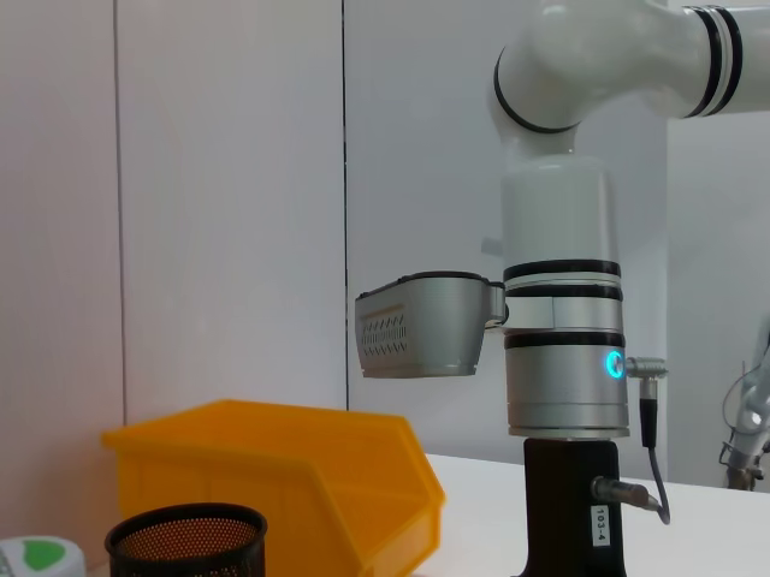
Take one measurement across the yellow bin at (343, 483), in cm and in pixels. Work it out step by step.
Physical size: about 23.8 cm
Edge pixels: (118, 477), (442, 505)
Size in pixels = sqrt((442 - 118)^2 + (505 - 477)^2) = 325 px
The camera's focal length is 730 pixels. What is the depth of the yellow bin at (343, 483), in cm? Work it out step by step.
Depth = focal length * physical size / size in pixels = 730 * 23.8 / 325 = 53.5 cm
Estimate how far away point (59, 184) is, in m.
0.554
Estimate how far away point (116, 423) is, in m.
0.608
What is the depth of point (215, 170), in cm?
72.3
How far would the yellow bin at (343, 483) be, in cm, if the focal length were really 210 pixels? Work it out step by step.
Depth = focal length * physical size / size in pixels = 210 * 23.8 / 325 = 15.4 cm
